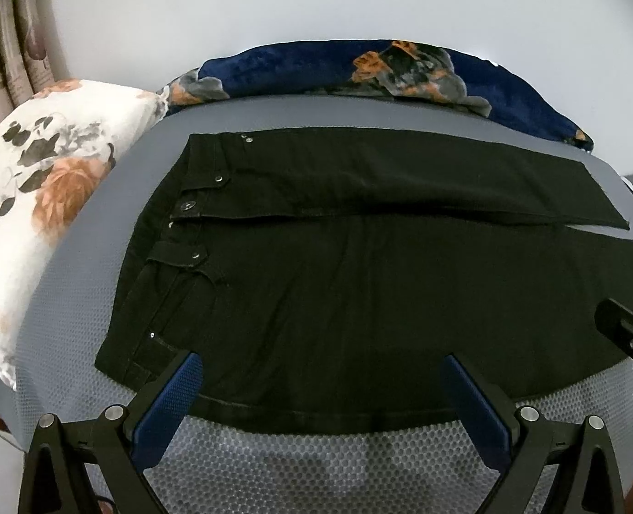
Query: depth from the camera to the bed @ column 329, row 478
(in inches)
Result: 5.3 in
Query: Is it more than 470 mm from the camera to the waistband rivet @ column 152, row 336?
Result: No
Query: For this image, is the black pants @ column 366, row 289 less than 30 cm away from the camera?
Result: Yes
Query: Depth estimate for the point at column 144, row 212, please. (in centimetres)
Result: 27.0 cm
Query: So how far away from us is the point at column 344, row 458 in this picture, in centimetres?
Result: 14.1 cm
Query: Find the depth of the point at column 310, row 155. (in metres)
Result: 0.321 m
